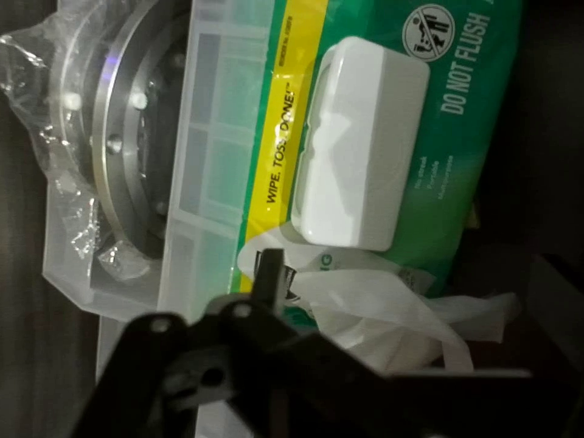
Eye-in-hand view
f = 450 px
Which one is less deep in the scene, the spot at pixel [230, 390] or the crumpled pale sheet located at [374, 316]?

spot at pixel [230, 390]

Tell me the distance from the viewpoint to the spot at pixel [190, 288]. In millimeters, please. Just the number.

255

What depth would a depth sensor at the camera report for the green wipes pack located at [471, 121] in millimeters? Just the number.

247

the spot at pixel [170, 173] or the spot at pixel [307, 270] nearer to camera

spot at pixel [307, 270]

